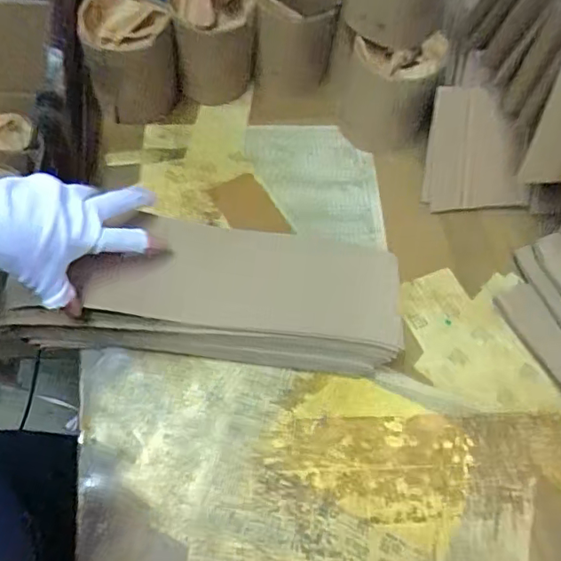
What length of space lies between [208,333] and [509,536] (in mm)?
332

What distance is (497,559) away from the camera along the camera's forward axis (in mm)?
473

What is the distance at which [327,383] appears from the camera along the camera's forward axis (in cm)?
53.7

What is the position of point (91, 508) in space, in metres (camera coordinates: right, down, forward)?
(-0.173, 0.209, 0.463)

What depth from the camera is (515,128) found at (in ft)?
1.960

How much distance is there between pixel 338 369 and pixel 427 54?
0.370 m

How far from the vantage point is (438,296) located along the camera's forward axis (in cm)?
60.2

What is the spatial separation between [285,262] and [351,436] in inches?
7.79

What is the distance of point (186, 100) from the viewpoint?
0.756m

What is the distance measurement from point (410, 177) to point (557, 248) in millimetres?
183

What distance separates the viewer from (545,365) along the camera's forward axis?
56.6cm

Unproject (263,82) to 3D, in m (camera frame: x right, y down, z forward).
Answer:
(-0.025, -0.263, 0.718)

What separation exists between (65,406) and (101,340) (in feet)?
2.954

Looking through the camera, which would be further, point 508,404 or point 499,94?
point 499,94

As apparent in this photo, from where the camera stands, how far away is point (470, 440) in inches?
20.48

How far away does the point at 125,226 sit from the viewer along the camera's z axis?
0.486 meters

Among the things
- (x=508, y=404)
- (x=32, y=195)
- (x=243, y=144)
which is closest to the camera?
(x=32, y=195)

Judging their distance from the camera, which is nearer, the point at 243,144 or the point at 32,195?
the point at 32,195

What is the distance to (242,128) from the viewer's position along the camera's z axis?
0.718m

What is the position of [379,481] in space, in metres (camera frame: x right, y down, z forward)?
(0.092, 0.190, 0.495)

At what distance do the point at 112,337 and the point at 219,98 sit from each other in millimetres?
400

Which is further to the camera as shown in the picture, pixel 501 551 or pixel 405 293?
pixel 405 293

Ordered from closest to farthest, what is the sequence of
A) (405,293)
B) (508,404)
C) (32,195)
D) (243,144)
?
(32,195) → (508,404) → (405,293) → (243,144)
